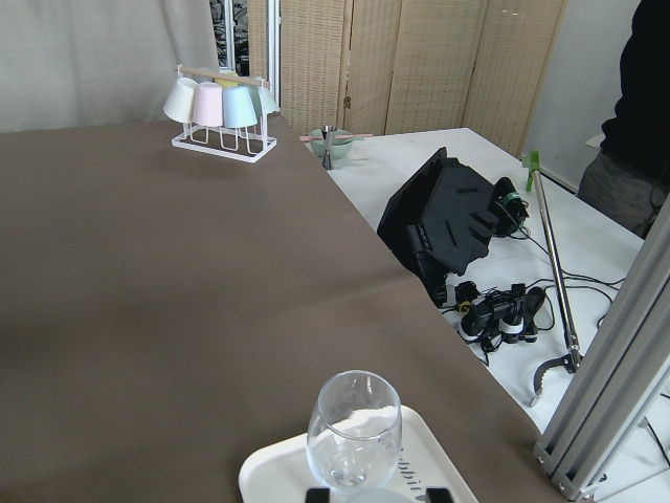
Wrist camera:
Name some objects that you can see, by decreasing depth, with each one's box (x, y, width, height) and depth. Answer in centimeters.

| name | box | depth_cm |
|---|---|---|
| bamboo folding screen | [248, 0, 317, 155] | 188.6 |
| green bowl | [310, 129, 45, 31] | 138.9 |
| metal jigger | [320, 126, 17, 44] | 132.8 |
| pastel cup | [246, 76, 34, 40] | 115.6 |
| pastel cup | [163, 76, 35, 48] | 110.8 |
| pastel cup | [193, 82, 30, 45] | 108.2 |
| pastel cup | [223, 86, 35, 43] | 108.2 |
| metal grabber tool | [524, 151, 58, 256] | 79.3 |
| white tray | [239, 406, 238, 97] | 52.4 |
| clear drinking glass | [307, 370, 95, 123] | 38.5 |

